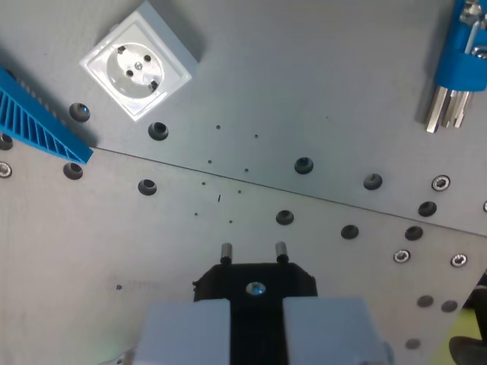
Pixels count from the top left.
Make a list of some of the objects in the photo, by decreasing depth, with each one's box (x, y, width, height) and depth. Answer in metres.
1. blue ribbed plastic part: [0, 67, 93, 97]; 0.384 m
2. blue holder with metal pins: [427, 0, 60, 133]; 0.380 m
3. white power socket: [80, 2, 117, 119]; 0.361 m

